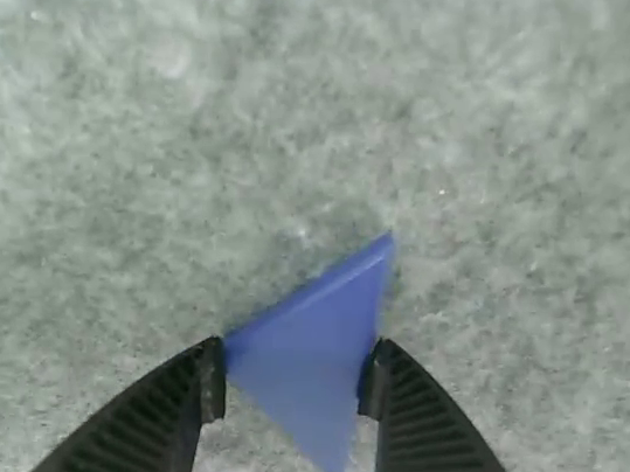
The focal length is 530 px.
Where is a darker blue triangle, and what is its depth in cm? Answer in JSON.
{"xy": [309, 344], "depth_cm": 12.5}
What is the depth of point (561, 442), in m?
0.145
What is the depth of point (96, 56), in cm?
10.1
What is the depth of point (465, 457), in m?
0.090
